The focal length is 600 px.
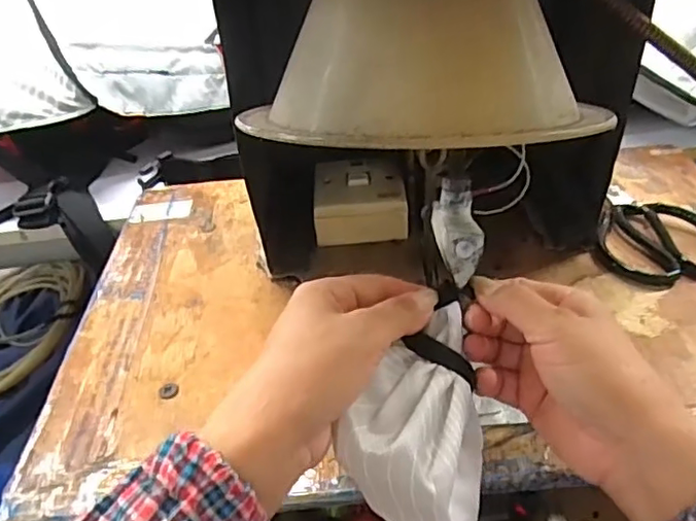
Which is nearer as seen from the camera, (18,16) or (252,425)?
(252,425)

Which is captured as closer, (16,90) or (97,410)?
(97,410)

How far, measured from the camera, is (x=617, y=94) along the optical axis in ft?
1.531

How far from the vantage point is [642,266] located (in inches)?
20.44

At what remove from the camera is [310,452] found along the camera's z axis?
274 millimetres

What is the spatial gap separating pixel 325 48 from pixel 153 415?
0.280 metres

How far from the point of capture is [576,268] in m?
0.523

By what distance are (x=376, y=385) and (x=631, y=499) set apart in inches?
5.03

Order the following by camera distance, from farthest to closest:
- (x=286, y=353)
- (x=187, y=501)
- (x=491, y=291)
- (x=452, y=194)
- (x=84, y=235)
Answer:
(x=84, y=235) → (x=452, y=194) → (x=491, y=291) → (x=286, y=353) → (x=187, y=501)

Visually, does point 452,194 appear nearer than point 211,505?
No

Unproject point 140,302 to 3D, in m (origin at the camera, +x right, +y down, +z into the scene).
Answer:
(-0.182, 0.036, 0.534)

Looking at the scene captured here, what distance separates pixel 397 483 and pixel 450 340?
0.271ft

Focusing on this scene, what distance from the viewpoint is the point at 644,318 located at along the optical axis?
0.469 m

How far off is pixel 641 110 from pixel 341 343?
61.4 centimetres

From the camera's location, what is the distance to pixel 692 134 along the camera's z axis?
69.8cm

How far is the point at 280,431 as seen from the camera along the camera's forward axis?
252mm

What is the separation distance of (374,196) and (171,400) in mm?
251

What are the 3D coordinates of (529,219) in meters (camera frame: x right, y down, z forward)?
(0.176, -0.039, 0.578)

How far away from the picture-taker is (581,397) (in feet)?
0.917

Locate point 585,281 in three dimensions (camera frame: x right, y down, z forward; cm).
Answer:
(20.2, 1.8, 50.9)

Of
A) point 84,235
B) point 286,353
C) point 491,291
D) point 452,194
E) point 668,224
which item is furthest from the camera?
point 84,235

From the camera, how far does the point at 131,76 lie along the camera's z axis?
734 mm

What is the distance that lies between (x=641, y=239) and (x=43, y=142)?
2.296 ft
